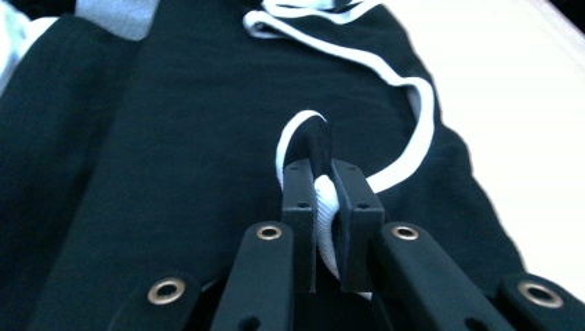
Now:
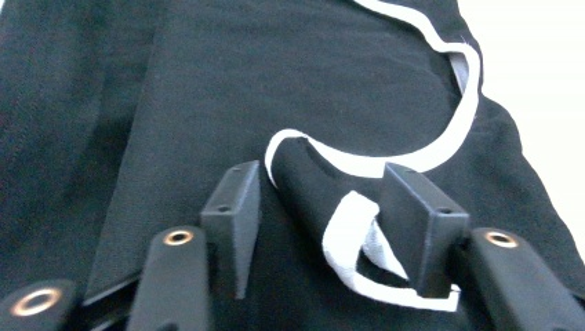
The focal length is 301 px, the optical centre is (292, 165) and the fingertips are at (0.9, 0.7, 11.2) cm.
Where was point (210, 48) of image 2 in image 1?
[167, 101]
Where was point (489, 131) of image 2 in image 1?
[444, 155]
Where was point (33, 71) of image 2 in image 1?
[26, 129]
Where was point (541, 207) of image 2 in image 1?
[491, 224]
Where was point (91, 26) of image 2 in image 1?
[83, 89]
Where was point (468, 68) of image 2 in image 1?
[420, 97]
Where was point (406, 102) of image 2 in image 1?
[360, 134]
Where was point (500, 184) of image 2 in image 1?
[453, 203]
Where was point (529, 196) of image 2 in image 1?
[479, 213]
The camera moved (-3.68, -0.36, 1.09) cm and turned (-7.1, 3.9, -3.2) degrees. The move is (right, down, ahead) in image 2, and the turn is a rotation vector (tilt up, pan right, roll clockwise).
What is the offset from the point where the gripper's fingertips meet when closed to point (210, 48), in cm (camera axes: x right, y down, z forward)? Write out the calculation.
Match in image 1: (167, 101)
Lens distortion: small
Corrected for the turn = (167, 101) rotated by (7.1, -3.9, 3.2) degrees = (142, 50)
Parallax in x = 142 - 210 = -68 px
Pixels from centre = 142 - 292 = -150 px
Depth = (focal length * move right - pixels from centre * move ahead) / parallax = (301 * (-3.68) - (-150) * 1.09) / (-68) = (-1107.68 - (-163.5)) / (-68) = -944.18 / (-68) = 13.9 cm
Right of the camera = (x - centre x) * depth / focal length = (210 - 292) * 13.9 / 301 = -3.8 cm
Down from the camera = (y - centre y) * depth / focal length = (48 - 165) * 13.9 / 301 = -5.4 cm
From the fingertips = (right, down, depth) - fingertips = (-3.8, -5.4, 13.9) - (0.9, 0.7, 11.2) = (-4.7, -6.1, 2.7) cm
Would the fingertips close on that exact spot? no
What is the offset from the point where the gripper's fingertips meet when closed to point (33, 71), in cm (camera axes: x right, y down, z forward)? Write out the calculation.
Match in image 1: (26, 129)
Lens distortion: small
Corrected for the turn = (26, 129) rotated by (7.1, -3.9, 3.2) degrees = (-17, 70)
Parallax in x = -17 - 33 = -50 px
Pixels from centre = -17 - 292 = -309 px
Depth = (focal length * move right - pixels from centre * move ahead) / parallax = (301 * (-3.68) - (-309) * 1.09) / (-50) = (-1107.68 - (-336.81)) / (-50) = -770.87 / (-50) = 15.4 cm
Right of the camera = (x - centre x) * depth / focal length = (33 - 292) * 15.4 / 301 = -13.3 cm
Down from the camera = (y - centre y) * depth / focal length = (71 - 165) * 15.4 / 301 = -4.8 cm
From the fingertips = (right, down, depth) - fingertips = (-13.3, -4.8, 15.4) - (0.9, 0.7, 11.2) = (-14.2, -5.5, 4.2) cm
Would the fingertips close on that exact spot? no
